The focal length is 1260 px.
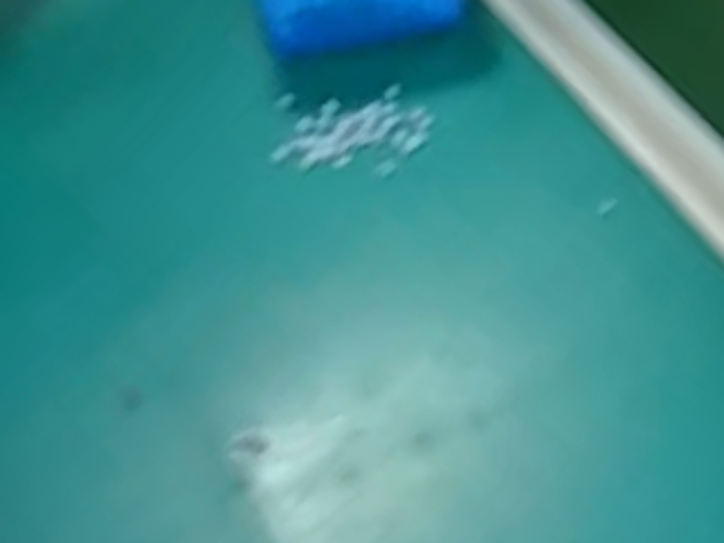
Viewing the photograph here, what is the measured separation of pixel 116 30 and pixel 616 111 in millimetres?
255

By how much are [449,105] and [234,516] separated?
20.3cm

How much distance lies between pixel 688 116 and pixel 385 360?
0.572 ft

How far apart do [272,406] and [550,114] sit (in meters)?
0.17

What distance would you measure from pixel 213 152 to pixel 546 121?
14.3cm

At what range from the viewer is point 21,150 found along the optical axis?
561mm

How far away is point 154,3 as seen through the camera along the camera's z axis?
63.2 centimetres

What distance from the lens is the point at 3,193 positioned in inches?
21.35

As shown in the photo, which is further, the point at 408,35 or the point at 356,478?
the point at 408,35

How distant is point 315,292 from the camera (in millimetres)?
472

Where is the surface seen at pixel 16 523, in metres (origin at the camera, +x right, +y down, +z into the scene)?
(-0.112, 0.082, 0.432)

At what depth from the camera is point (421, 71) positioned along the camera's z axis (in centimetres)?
54.3

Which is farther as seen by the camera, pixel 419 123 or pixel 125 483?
pixel 419 123

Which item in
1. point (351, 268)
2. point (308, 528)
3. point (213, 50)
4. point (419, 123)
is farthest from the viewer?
point (213, 50)

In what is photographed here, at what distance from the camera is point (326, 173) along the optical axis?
51.8 cm

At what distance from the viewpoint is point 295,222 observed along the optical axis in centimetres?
50.2

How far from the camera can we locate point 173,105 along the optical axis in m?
0.57

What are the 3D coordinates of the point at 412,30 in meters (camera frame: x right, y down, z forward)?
(0.022, -0.105, 0.548)

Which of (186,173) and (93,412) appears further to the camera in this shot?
(186,173)

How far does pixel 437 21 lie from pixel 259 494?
0.23 metres

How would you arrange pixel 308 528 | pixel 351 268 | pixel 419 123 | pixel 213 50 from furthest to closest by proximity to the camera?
pixel 213 50
pixel 419 123
pixel 351 268
pixel 308 528

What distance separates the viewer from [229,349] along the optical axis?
460 mm

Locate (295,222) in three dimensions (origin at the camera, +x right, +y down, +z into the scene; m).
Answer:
(-0.026, -0.019, 0.502)
